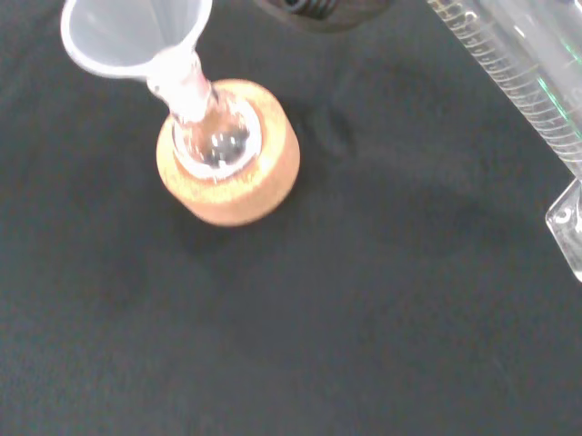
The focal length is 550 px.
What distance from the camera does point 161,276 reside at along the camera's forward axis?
332mm

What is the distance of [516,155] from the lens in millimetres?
304

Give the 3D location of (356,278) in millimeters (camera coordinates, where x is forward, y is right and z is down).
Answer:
(301, 34, 32)

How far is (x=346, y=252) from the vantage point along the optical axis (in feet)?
1.008

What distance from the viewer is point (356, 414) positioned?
274mm

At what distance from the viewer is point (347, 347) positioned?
288mm

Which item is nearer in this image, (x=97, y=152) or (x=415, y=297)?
(x=415, y=297)

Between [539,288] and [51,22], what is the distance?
40.1 cm

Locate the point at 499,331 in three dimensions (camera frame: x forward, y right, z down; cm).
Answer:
(27.2, 10.0, 5.5)

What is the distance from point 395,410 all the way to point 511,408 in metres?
0.053

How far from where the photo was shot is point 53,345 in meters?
0.332

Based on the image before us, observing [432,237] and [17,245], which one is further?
[17,245]

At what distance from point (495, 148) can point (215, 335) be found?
18.6 centimetres

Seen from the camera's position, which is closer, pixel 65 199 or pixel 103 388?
pixel 103 388

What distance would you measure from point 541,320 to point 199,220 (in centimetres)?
19.6

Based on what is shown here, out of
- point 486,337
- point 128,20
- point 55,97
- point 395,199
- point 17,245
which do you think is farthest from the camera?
point 55,97

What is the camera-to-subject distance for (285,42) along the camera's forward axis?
374 millimetres

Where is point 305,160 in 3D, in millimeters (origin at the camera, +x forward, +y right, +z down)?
(336, 7, -36)

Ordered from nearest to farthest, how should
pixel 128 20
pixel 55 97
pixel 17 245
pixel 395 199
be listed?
pixel 128 20
pixel 395 199
pixel 17 245
pixel 55 97

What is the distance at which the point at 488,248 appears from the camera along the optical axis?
0.947ft

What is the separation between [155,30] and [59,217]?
17.4cm

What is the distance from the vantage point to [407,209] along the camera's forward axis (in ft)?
1.011

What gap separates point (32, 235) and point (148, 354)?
4.84 inches
